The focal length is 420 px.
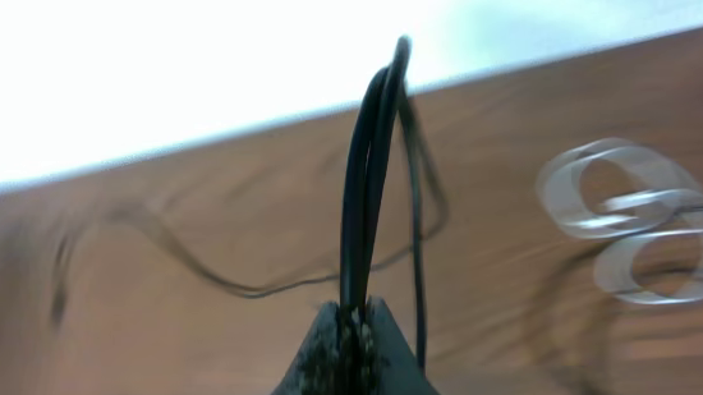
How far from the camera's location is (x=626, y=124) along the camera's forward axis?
0.476m

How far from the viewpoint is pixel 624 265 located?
433 mm

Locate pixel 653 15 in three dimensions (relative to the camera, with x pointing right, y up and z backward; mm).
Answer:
(343, 206, -467)

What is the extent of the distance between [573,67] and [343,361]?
554 millimetres

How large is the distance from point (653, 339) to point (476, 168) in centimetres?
24.3

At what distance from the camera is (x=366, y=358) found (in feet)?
0.234

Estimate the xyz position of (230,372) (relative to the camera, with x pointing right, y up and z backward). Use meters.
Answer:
(-0.144, -0.209, -0.496)

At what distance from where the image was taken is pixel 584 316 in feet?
1.403

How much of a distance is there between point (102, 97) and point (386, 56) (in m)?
0.371

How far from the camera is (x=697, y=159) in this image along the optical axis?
44.7 centimetres

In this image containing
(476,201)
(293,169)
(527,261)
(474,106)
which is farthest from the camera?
(293,169)

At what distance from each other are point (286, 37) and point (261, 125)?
0.169m

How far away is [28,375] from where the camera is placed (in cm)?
56.1

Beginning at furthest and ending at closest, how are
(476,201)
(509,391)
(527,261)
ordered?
(476,201) > (527,261) > (509,391)

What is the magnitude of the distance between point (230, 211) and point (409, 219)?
243 millimetres

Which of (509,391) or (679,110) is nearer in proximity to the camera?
(509,391)

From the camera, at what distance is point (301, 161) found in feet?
1.843

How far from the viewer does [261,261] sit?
531 millimetres

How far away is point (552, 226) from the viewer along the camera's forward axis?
0.461m

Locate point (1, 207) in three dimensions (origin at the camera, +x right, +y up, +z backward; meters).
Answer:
(-0.581, -0.017, -0.671)

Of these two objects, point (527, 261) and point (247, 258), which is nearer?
point (527, 261)

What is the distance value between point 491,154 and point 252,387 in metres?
0.395

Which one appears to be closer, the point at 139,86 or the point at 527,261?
the point at 527,261
